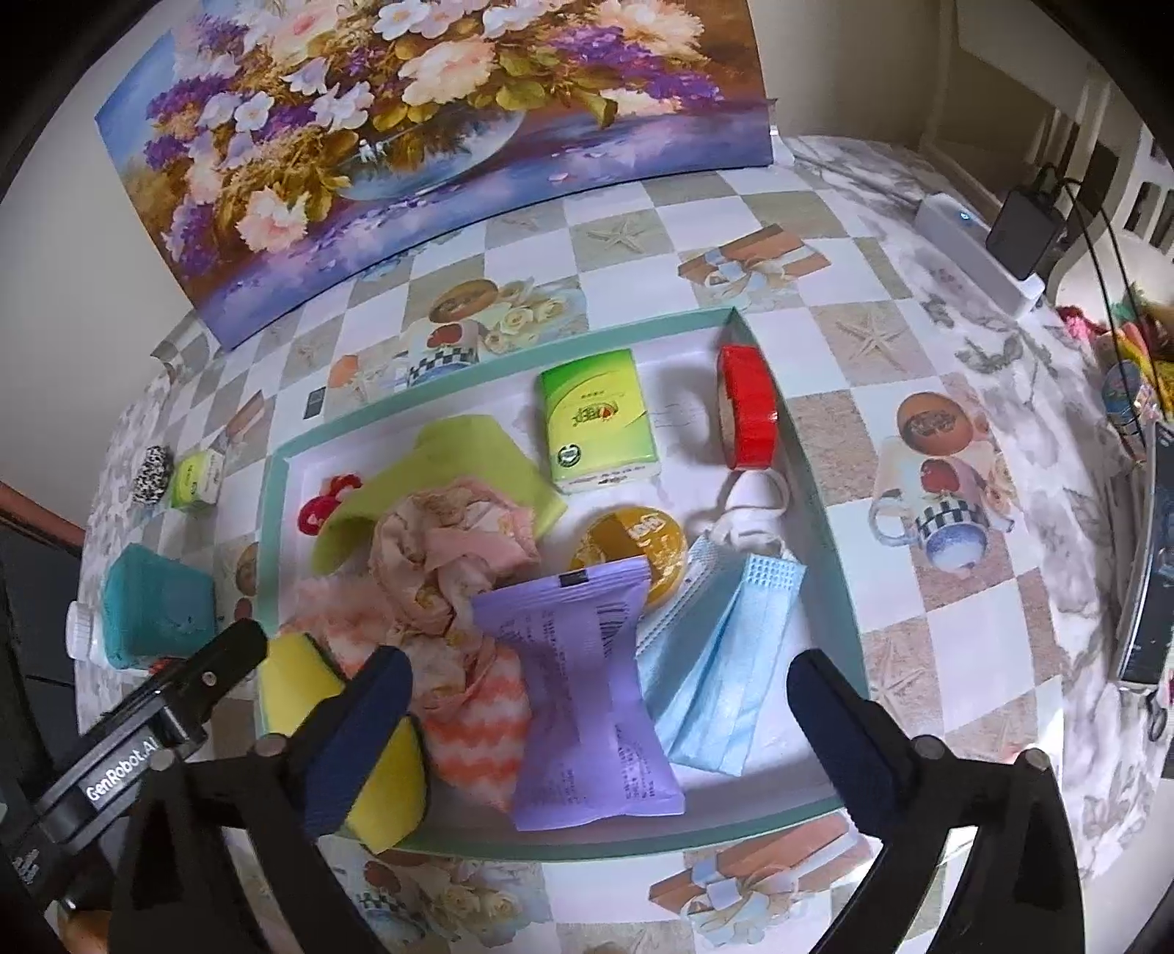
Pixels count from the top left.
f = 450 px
toward the purple packet, the camera-relative depth direction for the green cloth at x=456, y=454: closer
To reach the red tape roll, the green cloth at x=456, y=454 would have to move horizontally in the image, toward the right.
Carrying the purple packet to the tray at x=830, y=558 means a horizontal move to the right in the frame.
For the green tissue pack versus the purple packet in the camera frame, the vertical direction is up.
Toward the red tape roll, the purple packet must move in the image in this vertical direction: up.
